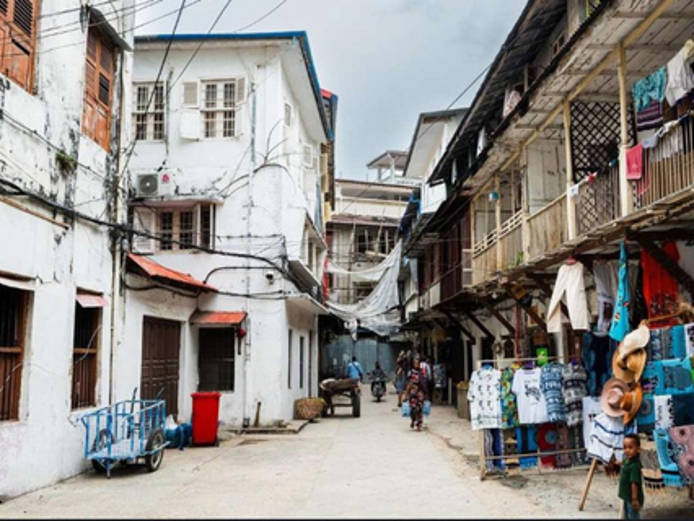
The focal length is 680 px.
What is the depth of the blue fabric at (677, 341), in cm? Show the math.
Endpoints: (678, 325), (678, 357)
True span: about 35.8 cm
Span in pixels = 357 - 325 = 32 px
Depth = focal length * true span / span in pixels = 680 * 35.8 / 32 = 760.7 cm
